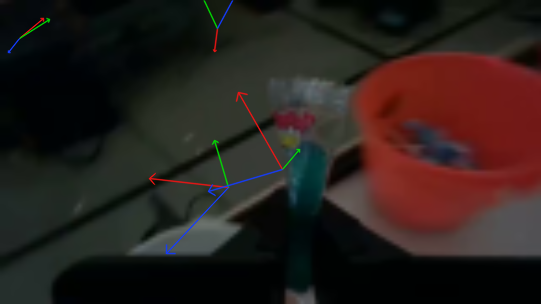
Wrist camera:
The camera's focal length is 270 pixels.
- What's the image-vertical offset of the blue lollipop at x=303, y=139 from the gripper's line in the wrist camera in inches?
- 1.2 inches up
